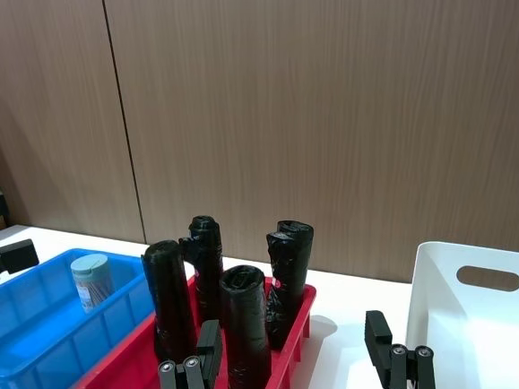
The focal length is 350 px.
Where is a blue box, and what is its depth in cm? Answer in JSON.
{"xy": [42, 322], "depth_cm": 51.4}
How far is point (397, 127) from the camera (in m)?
0.53
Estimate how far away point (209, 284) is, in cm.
47.1
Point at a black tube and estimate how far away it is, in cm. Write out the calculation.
Location: (174, 341)
Endpoints: (154, 304), (188, 299)
Size in pixels = sqrt((188 - 154)^2 + (304 - 299)^2) = 34 px
Physical size ≈ 3.5 cm
Distance = focal length * physical size / size in pixels = 350 * 3.5 / 34 = 36.0 cm
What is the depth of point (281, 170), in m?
0.61
